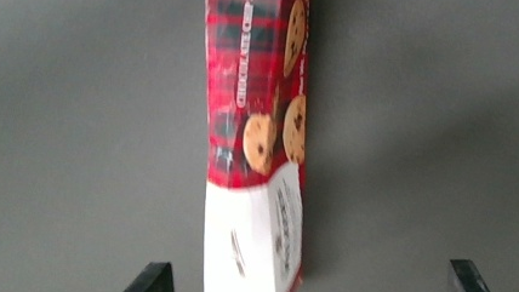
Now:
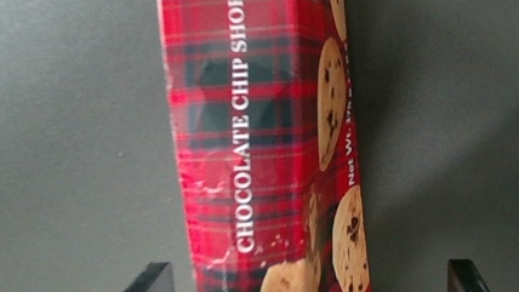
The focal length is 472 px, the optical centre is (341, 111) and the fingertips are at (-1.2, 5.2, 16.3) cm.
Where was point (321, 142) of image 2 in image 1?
[286, 58]
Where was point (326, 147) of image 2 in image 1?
[288, 62]
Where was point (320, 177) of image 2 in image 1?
[283, 80]
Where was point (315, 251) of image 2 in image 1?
[275, 120]
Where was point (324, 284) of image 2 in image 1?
[277, 144]
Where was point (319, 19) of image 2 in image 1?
out of view
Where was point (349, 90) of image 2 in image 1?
[307, 33]
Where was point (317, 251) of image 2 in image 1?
[275, 121]
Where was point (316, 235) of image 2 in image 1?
[276, 112]
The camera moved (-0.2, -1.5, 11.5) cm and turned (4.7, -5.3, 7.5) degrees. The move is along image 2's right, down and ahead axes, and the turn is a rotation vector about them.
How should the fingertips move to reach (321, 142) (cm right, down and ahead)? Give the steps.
In image 1: (286, 58)
Lens distortion: small
Without the rotation = (286, 58) rotated by (-4.7, 5.3, -7.5) degrees = (326, 102)
Parallax in y = 102 - 142 = -40 px
Pixels from centre = 102 - 111 = -9 px
Depth = (focal length * move down - pixels from centre * move ahead) / parallax = (472 * (-1.5) - (-9) * 11.5) / (-40) = (-708 - (-103.5)) / (-40) = -604.5 / (-40) = 15.1 cm
Right of the camera = (x - centre x) * depth / focal length = (321 - 341) * 15.1 / 472 = -0.6 cm
Down from the camera = (y - centre y) * depth / focal length = (142 - 111) * 15.1 / 472 = 1.0 cm
From the fingertips = (right, down, depth) - fingertips = (-0.6, 1.0, 15.1) - (-1.2, 5.2, 16.3) = (0.6, -4.2, -1.2) cm
Between the fingers? no
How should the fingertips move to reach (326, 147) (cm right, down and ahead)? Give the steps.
In image 1: (288, 62)
Lens distortion: small
Without the rotation = (288, 62) rotated by (-4.7, 5.3, -7.5) degrees = (329, 105)
Parallax in y = 105 - 147 = -42 px
Pixels from centre = 105 - 111 = -6 px
Depth = (focal length * move down - pixels from centre * move ahead) / parallax = (472 * (-1.5) - (-6) * 11.5) / (-42) = (-708 - (-69)) / (-42) = -639 / (-42) = 15.2 cm
Right of the camera = (x - centre x) * depth / focal length = (326 - 341) * 15.2 / 472 = -0.5 cm
Down from the camera = (y - centre y) * depth / focal length = (147 - 111) * 15.2 / 472 = 1.2 cm
From the fingertips = (right, down, depth) - fingertips = (-0.5, 1.2, 15.2) - (-1.2, 5.2, 16.3) = (0.7, -4.0, -1.1) cm
Between the fingers? no
